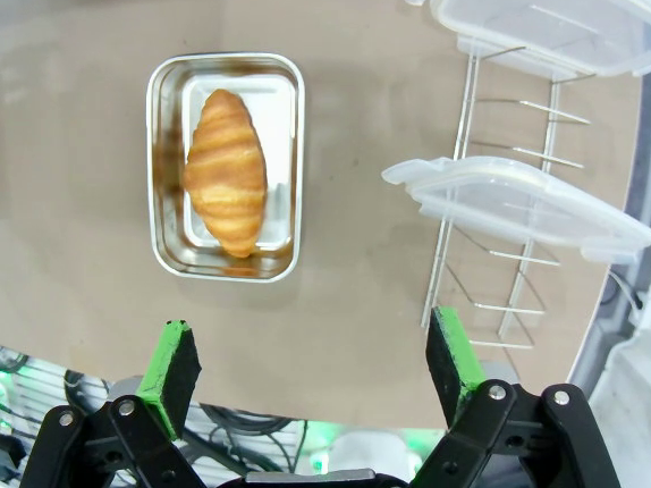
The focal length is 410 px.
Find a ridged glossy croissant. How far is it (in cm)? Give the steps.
Location: (225, 174)
Opposite edges: (224, 91), (224, 250)
Apparent span = 250 - 91 = 159 px
Physical span ≈ 13.8 cm
Distance from the camera = focal length * physical span / apparent span = 410 * 13.8 / 159 = 35.6 cm
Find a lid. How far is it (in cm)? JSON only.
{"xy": [448, 184], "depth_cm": 24.0}
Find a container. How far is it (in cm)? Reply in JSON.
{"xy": [267, 80], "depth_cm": 35.1}
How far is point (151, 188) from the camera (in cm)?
32.7
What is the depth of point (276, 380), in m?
0.433
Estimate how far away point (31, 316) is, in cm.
44.1
